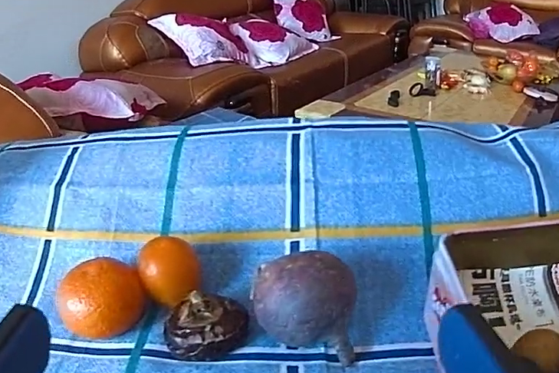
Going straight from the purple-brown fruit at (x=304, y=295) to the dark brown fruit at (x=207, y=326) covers 4.9 cm.
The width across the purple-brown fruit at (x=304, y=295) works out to 4.7 cm.
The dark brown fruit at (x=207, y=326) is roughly 4.1 cm across.
